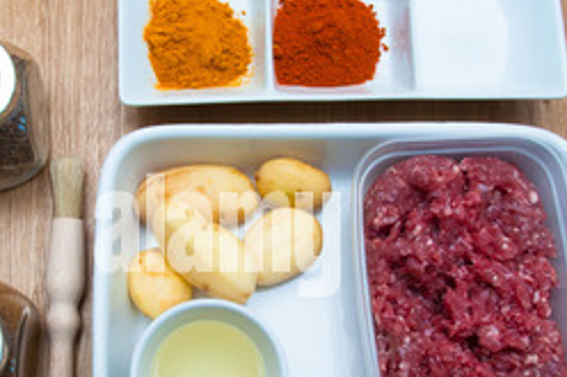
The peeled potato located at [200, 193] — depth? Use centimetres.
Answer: 50.6 centimetres
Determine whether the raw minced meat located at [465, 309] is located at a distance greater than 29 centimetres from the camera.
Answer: yes
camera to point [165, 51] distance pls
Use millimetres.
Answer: 545 millimetres
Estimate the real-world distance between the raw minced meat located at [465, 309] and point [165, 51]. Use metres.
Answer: 0.241 metres
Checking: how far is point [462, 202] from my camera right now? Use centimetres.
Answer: 49.7 centimetres
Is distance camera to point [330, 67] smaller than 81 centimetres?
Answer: yes
